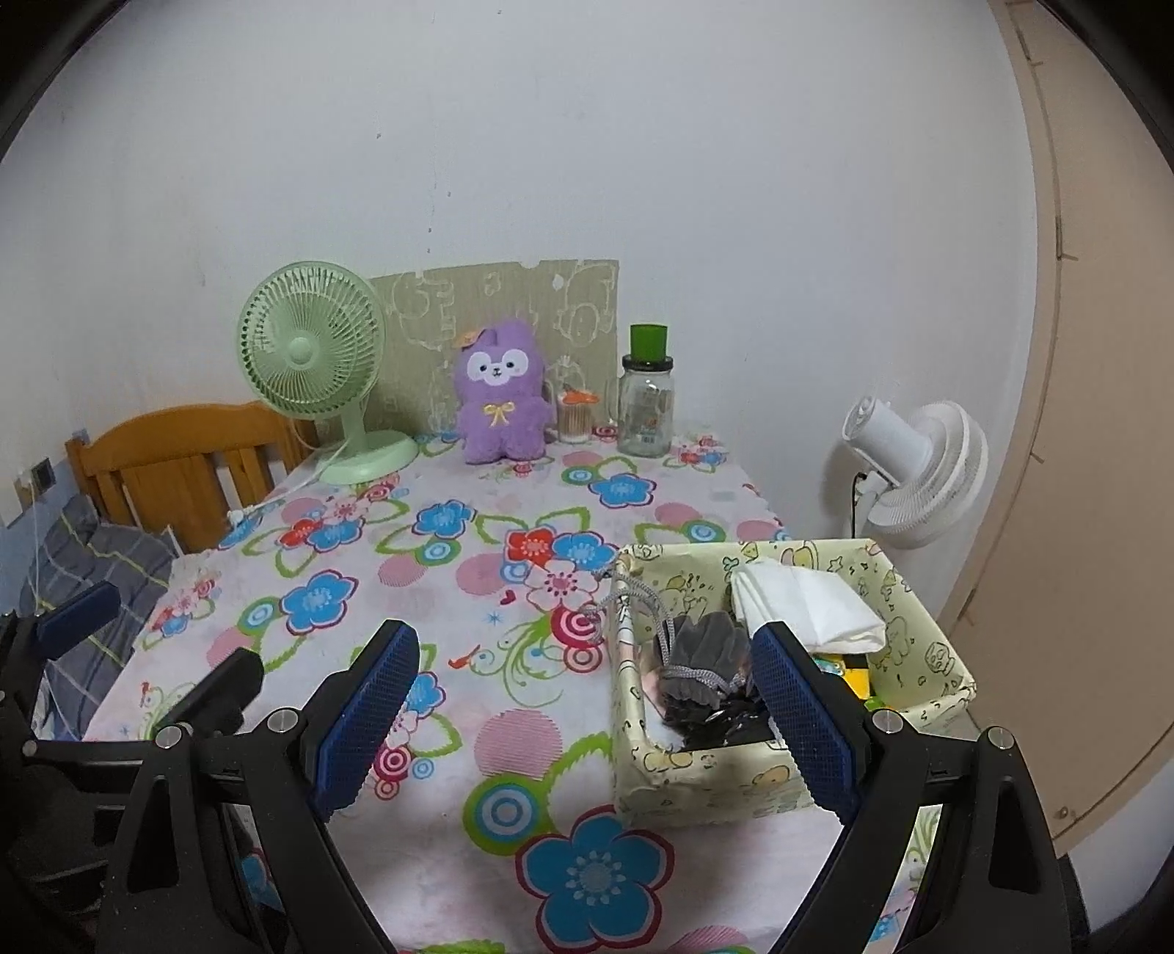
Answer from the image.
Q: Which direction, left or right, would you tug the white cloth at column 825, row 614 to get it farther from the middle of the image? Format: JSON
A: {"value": "right"}
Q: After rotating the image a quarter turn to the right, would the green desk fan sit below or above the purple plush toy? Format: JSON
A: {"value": "above"}
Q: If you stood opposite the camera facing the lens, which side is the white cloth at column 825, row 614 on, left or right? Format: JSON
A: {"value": "left"}
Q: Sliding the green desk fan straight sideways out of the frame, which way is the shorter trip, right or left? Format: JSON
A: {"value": "left"}
